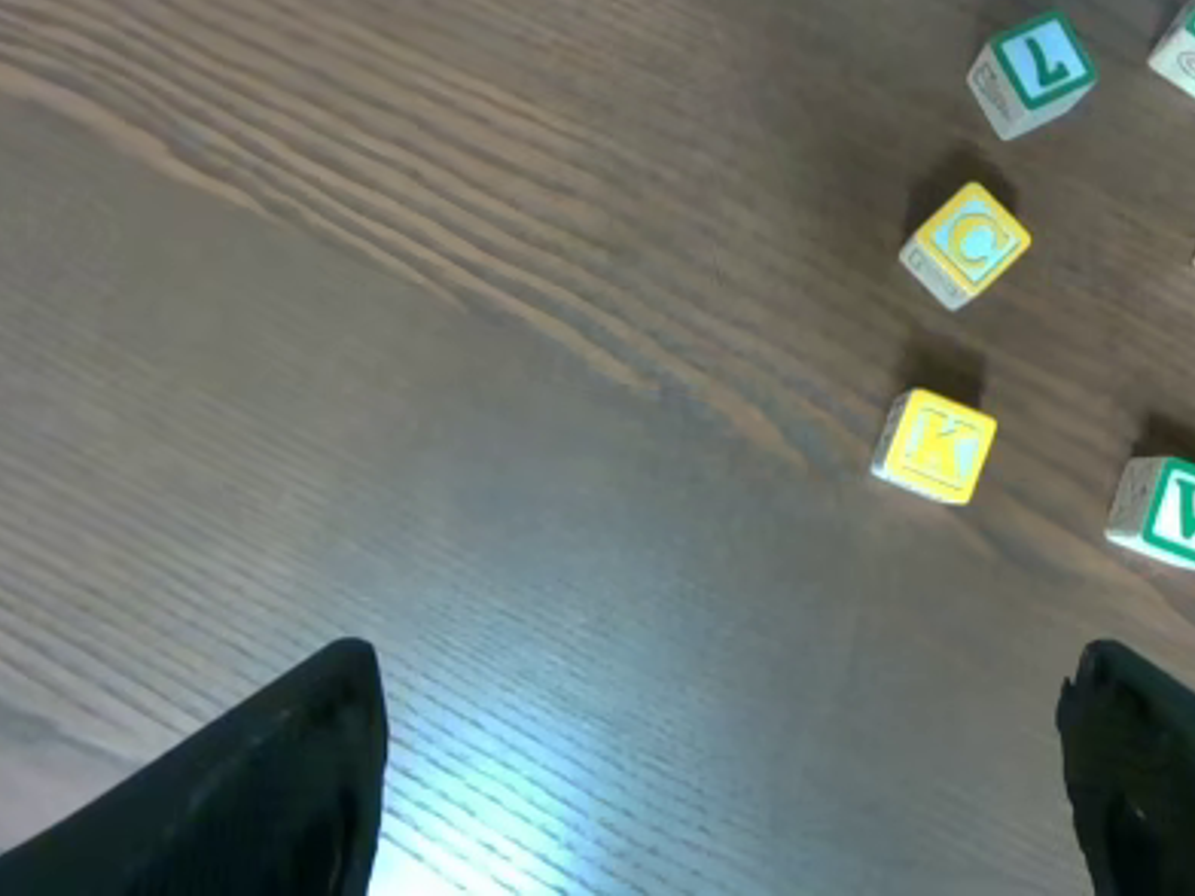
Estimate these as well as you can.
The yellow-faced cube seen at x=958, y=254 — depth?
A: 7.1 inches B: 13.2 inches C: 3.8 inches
B
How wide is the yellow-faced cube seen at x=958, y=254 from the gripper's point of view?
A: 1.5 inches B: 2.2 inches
A
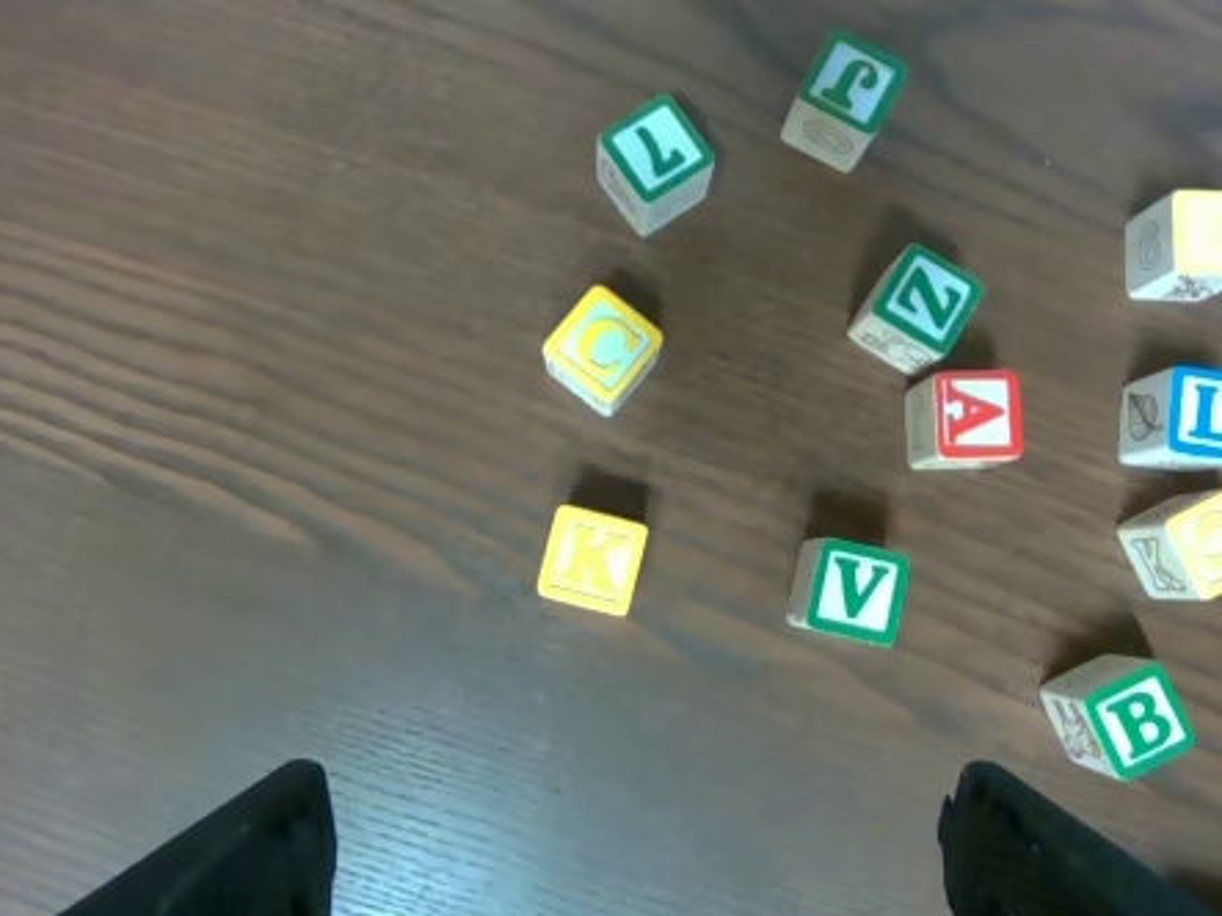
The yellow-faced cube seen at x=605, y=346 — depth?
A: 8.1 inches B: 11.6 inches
B
